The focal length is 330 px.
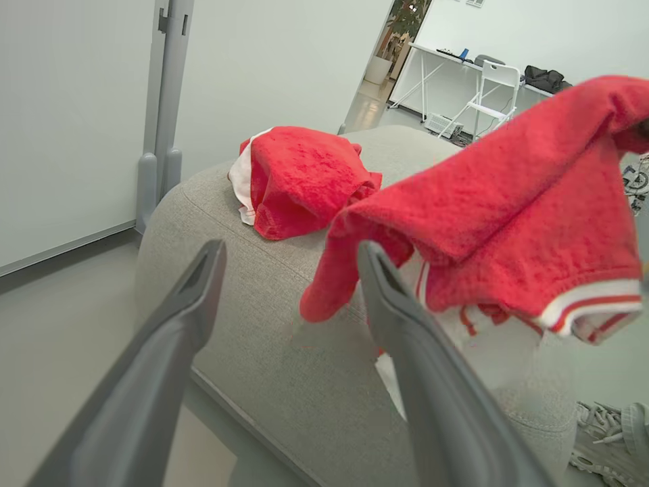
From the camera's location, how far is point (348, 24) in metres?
1.015

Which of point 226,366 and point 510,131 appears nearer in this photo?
point 510,131

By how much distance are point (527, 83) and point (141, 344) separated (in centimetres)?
357.6

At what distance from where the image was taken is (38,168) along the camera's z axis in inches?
17.48

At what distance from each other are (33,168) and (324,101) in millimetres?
917

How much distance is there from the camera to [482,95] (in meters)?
3.034

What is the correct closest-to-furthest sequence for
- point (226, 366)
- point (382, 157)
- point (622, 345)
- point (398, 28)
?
point (226, 366), point (382, 157), point (622, 345), point (398, 28)

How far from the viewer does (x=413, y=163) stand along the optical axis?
677 mm

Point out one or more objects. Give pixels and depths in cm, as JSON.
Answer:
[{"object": "hanging garment", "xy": [525, 222], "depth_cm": 15.0}]

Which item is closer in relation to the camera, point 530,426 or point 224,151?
point 530,426

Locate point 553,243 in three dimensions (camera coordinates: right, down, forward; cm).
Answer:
(9.6, 0.0, 15.0)

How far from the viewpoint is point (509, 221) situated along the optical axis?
6.02 inches

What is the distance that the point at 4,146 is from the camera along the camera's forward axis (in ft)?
1.273

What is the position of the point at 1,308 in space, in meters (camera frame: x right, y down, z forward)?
(-0.549, 0.114, 0.488)

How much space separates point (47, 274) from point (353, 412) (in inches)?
24.36

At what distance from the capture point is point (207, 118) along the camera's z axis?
2.340 feet

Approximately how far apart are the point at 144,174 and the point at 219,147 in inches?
8.98

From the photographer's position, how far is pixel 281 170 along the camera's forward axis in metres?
0.335
